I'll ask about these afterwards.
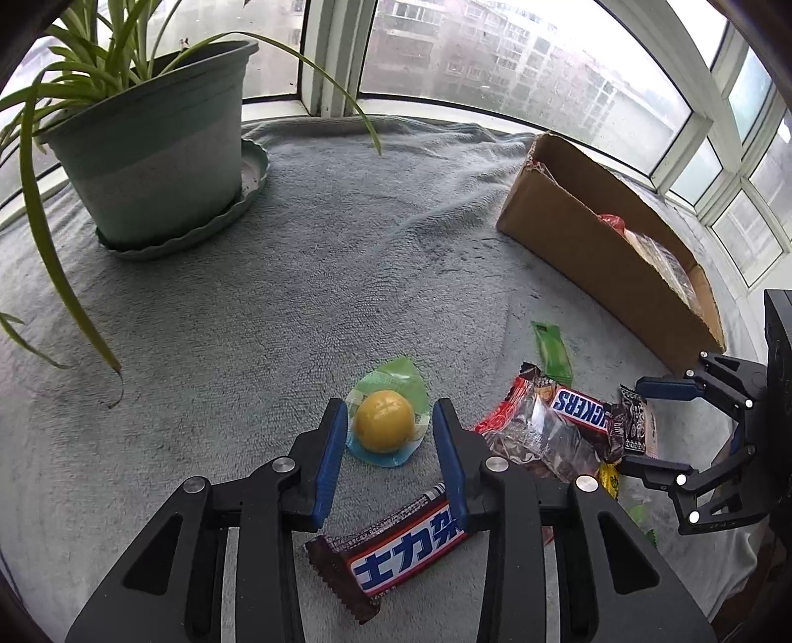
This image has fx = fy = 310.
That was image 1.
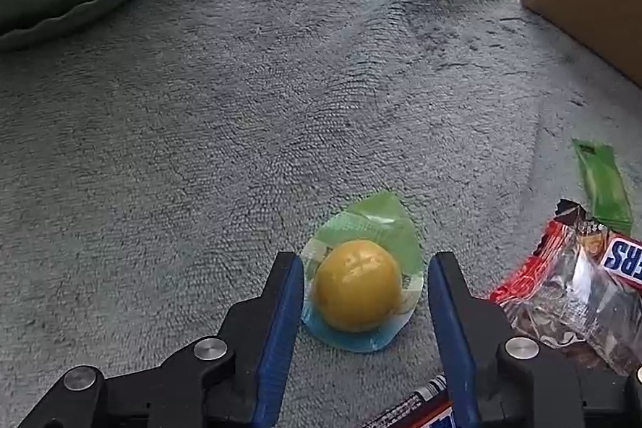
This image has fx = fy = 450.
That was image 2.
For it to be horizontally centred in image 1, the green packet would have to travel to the left.
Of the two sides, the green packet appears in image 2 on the right.
